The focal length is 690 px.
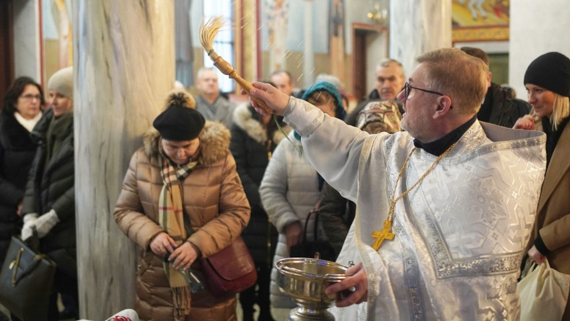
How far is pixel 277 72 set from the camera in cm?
566

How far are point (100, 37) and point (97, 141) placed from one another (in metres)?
0.55

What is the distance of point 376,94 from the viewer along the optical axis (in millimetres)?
4945

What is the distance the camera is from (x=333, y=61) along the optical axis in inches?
514

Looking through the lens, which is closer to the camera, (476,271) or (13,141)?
(476,271)

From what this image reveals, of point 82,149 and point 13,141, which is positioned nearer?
point 82,149

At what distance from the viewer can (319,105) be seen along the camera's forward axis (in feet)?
11.6

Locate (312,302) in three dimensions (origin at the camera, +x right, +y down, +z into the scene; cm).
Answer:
(8, 42, 206)

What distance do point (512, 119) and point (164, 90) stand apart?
2089 millimetres

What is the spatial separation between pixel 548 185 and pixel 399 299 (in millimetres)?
1517

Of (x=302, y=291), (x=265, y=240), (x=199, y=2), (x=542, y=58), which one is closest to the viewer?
(x=302, y=291)

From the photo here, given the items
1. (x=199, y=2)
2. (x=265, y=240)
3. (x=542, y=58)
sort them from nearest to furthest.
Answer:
1. (x=542, y=58)
2. (x=265, y=240)
3. (x=199, y=2)

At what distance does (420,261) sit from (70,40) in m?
8.15

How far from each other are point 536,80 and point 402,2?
2.89 metres

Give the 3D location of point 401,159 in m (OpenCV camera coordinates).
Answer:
(0.41, 0.00, 2.46)

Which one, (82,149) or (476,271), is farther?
(82,149)

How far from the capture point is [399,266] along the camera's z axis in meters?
2.18

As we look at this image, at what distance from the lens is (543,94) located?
3463 millimetres

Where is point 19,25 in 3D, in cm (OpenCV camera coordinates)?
(-343, -173, 893)

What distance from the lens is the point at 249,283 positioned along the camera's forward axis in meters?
3.47

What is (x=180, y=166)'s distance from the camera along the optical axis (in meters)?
3.51

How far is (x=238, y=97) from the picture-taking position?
11961 millimetres

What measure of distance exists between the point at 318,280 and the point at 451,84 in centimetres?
77
